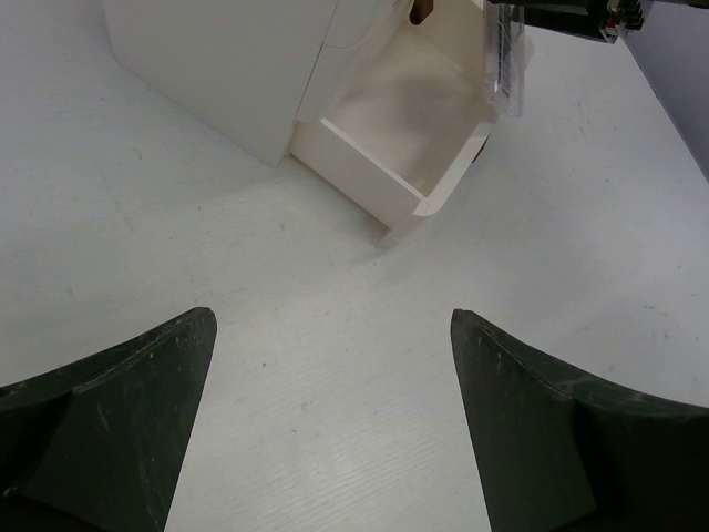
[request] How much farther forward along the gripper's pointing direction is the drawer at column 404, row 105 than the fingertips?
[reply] 348 millimeters
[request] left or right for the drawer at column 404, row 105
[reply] right
